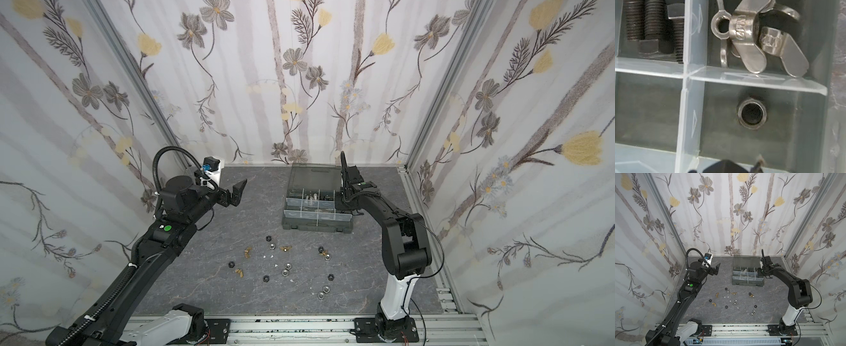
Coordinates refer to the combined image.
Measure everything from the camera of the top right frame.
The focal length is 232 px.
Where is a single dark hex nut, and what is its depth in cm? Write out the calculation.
Pixel: (752, 115)
Edge pixels: (742, 101), (760, 125)
Size in pixels = √((760 - 742)² + (125 - 101)²) = 30 px
Actual size ≈ 2.0 cm
Depth = focal length × actual size / size in pixels = 232 × 2.0 / 30 = 15.5 cm
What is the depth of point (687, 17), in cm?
11.9
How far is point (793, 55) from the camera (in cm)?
15.2
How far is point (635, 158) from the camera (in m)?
0.16
